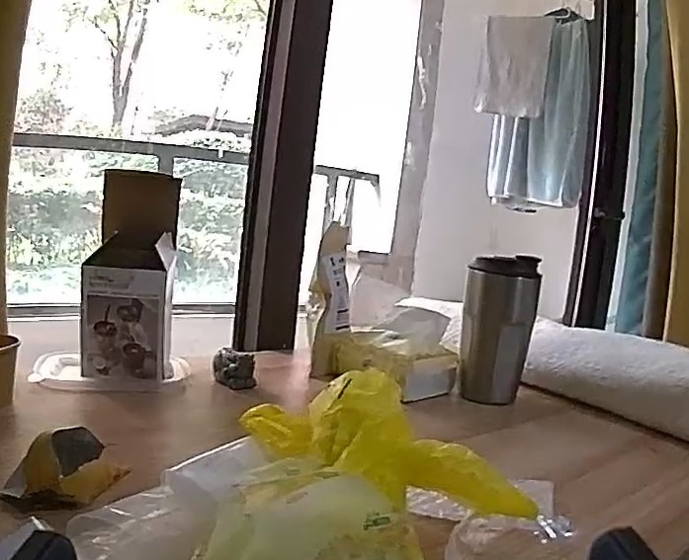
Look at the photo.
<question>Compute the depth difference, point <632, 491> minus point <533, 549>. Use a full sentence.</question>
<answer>The front-to-back separation from point <533, 549> back to point <632, 491> is 10.5 cm.</answer>
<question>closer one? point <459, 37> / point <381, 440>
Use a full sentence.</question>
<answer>Comparing point <459, 37> with point <381, 440>, the nearer to the camera is point <381, 440>.</answer>
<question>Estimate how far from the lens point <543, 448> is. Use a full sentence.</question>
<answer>Relative to the camera, point <543, 448> sits at a depth of 55.5 cm.</answer>
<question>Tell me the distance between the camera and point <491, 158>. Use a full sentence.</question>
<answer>The distance from the camera to point <491, 158> is 228.1 cm.</answer>
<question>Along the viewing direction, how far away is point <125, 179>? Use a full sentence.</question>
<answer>The picture puts point <125, 179> at a depth of 64.4 cm.</answer>
